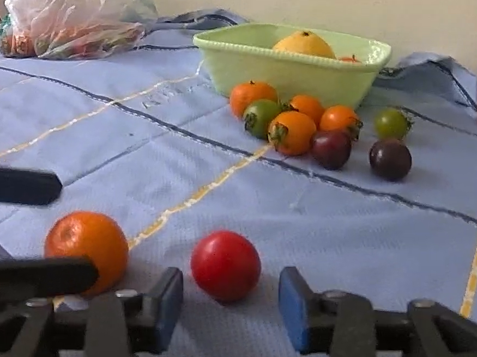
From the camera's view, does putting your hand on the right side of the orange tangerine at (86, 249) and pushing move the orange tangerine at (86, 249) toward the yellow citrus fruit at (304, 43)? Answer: no
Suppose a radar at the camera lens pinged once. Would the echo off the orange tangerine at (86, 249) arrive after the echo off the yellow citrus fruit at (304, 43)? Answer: no
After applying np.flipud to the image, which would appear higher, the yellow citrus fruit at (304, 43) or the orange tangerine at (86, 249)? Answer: the orange tangerine
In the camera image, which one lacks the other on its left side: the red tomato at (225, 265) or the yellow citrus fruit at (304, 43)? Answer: the red tomato
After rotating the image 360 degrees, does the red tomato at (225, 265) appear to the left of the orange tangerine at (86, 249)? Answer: no
